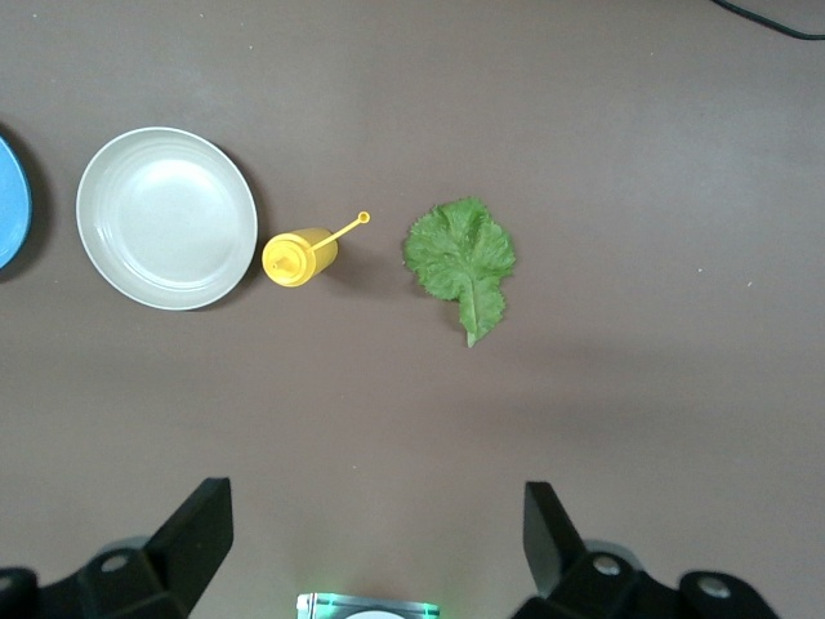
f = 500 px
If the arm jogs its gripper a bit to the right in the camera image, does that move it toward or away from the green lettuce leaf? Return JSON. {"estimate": "toward"}
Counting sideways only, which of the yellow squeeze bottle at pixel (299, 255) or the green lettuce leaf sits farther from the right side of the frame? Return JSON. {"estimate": "the yellow squeeze bottle"}
